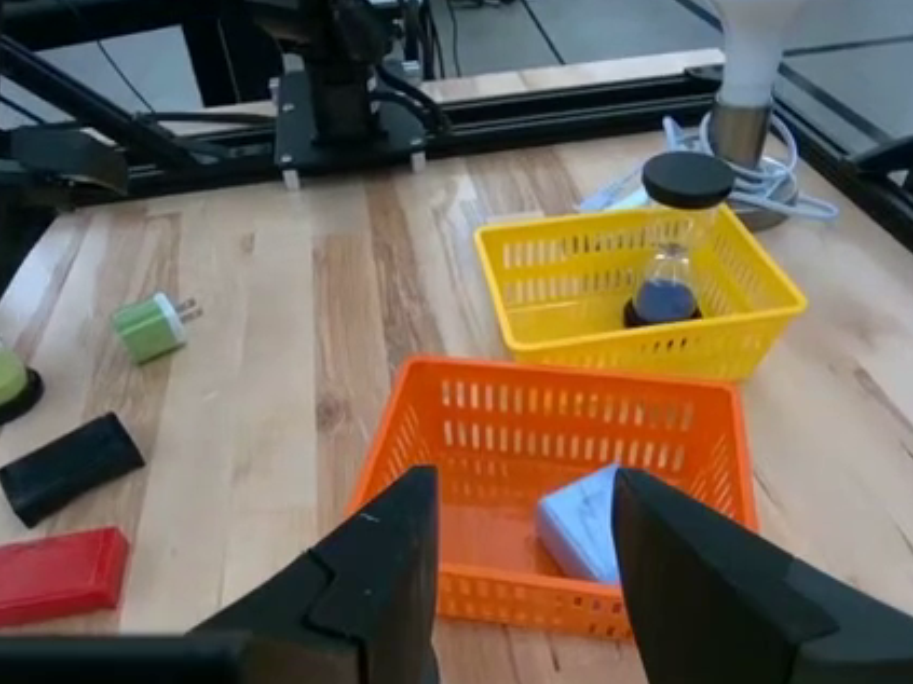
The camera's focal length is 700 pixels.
[request] If this photo were flipped horizontally, which side would the green charger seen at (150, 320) be on, right or left?
A: left B: right
[reply] B
[request] Suppose the picture is rotated 270 degrees clockwise. Is the green charger then in the bottom or top half?
A: bottom B: top
[reply] A
